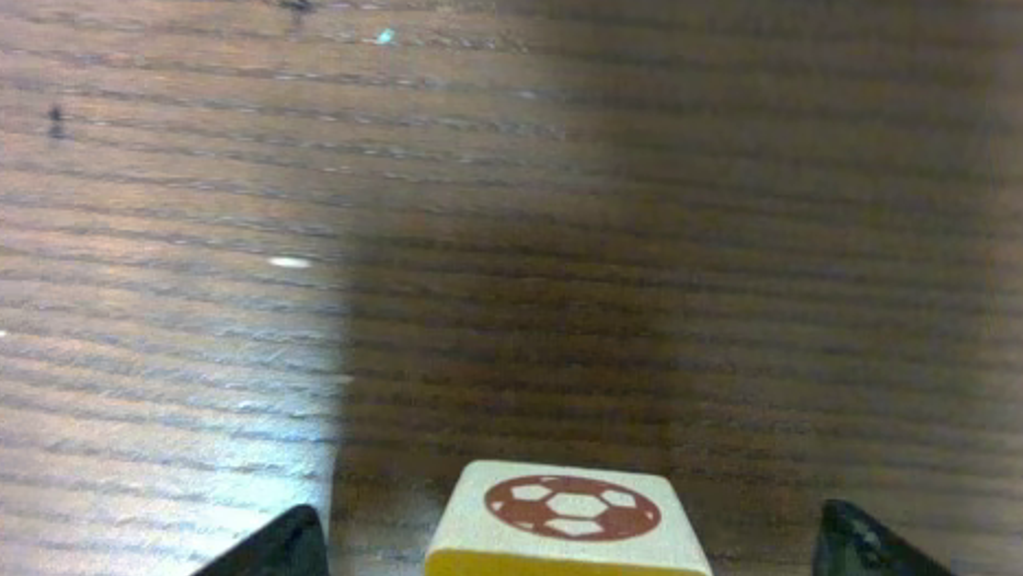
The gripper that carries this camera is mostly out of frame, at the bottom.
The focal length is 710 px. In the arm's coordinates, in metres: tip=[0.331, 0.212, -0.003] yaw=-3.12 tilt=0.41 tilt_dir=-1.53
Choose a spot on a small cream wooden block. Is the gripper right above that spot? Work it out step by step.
Small cream wooden block: pixel (568, 572)
Spot straight below the gripper: (556, 566)
Gap right in the picture ≈ 0.001 m
Gap up in the picture ≈ 0.008 m
Picture right, in the arm's axes = (cos(yaw), sin(yaw)) = (cos(-3.12), sin(-3.12)) = (-1.000, -0.022)
Picture up, in the arm's axes = (-sin(yaw), cos(yaw)) = (0.022, -1.000)
Move = gap right * picture right + gap up * picture up = 0.001 * (-1.000, -0.022) + 0.008 * (0.022, -1.000) = (-0.001, -0.008) m
Target = tip + move = (0.331, 0.212) + (-0.001, -0.008) = (0.330, 0.204) m
Length of the move = sqrt((-0.001)^2 + (-0.008)^2) = 0.008 m
Lined up (within 0.02 m)? 0.008 < 0.02, so yes
